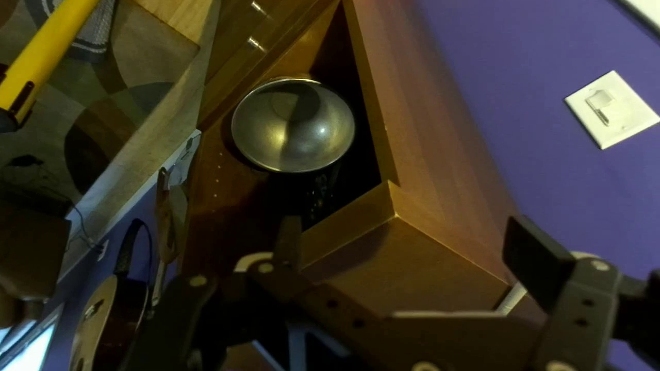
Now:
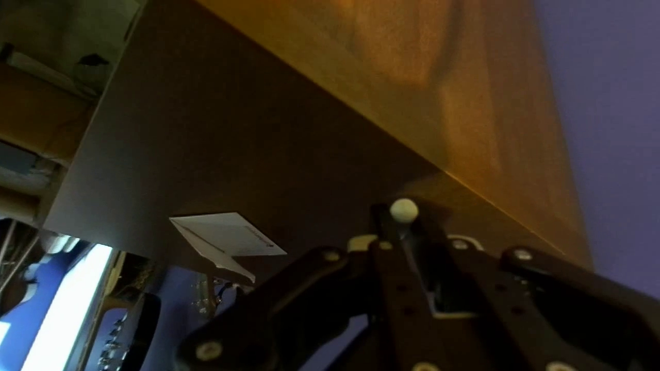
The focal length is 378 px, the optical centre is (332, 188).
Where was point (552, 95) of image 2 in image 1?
[511, 196]
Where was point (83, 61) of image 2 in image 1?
[14, 162]
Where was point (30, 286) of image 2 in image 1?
out of view
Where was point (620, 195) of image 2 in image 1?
hidden
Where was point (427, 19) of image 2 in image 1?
[455, 174]
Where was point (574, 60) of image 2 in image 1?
[520, 171]
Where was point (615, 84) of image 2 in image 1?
[552, 188]
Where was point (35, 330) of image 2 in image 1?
out of view
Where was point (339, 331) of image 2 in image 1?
on the gripper
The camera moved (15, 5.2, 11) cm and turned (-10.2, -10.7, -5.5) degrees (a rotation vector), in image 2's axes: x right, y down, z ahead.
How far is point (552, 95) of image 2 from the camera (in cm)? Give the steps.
In image 1: (511, 196)
Lens distortion: small
With the camera's turn undone = (511, 196) rotated by (10.2, 10.7, 5.5) degrees = (611, 148)
Disparity in x = 611 − 552 = 59 px
Pixels from centre = 611 − 332 = 279 px
Depth = (focal length × move right − pixels from centre × move ahead) ÷ disparity = (378 × 15 − 279 × 11) ÷ 59 = (5670 − 3069) ÷ 59 = 2601 ÷ 59 = 44.1 cm
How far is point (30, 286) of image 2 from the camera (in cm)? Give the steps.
In image 1: out of view, so can't triangulate
Depth by eye ≈ 387.4 cm
